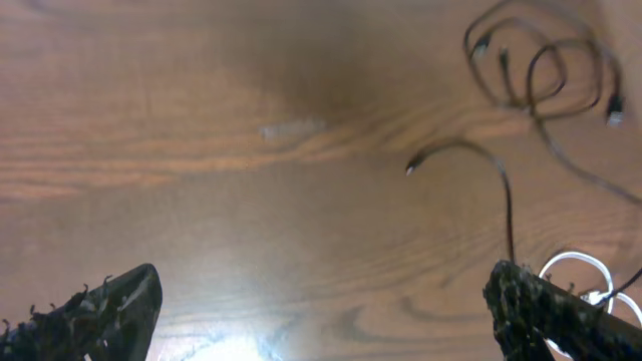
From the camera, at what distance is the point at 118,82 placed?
0.390m

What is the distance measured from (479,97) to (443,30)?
0.356ft

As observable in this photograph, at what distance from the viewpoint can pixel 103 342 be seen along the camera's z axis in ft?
0.234

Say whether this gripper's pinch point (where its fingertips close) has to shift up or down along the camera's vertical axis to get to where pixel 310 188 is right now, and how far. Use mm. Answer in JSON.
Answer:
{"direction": "up", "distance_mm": 24}

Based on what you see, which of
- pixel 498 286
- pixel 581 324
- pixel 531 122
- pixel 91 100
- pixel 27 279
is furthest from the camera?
pixel 531 122

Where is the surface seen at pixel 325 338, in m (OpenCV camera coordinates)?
(0.009, 0.182, 0.371)

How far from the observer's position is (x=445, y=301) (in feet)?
1.293

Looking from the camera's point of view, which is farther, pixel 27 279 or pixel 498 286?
pixel 27 279

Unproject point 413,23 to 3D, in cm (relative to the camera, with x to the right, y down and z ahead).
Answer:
(13.4, -21.7, 45.3)

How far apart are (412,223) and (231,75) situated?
293 mm

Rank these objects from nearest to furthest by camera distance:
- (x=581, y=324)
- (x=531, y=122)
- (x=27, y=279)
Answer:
1. (x=581, y=324)
2. (x=27, y=279)
3. (x=531, y=122)

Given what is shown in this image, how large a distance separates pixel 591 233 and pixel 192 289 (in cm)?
51.5

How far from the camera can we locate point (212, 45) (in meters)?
0.412

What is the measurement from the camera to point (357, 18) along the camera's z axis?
444 mm

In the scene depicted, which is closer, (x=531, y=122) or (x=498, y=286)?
(x=498, y=286)

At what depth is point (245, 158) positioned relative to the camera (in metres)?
0.393

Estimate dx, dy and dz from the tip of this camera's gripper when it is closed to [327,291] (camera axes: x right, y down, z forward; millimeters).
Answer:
(11, 96, 285)

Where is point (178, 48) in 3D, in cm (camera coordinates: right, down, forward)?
(-17.5, -16.3, 40.6)

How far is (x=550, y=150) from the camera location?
44.5 cm

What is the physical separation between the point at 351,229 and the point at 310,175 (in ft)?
0.267

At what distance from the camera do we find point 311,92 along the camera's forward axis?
1.368ft

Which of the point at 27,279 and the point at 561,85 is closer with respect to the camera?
the point at 27,279

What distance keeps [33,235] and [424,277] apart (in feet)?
1.465

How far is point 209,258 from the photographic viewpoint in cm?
37.0

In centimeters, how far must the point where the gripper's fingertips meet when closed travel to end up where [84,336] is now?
5.6

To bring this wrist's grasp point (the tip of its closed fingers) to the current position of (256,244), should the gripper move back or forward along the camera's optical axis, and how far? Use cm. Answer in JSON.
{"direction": "forward", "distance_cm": 28.3}

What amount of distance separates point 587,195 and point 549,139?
90mm
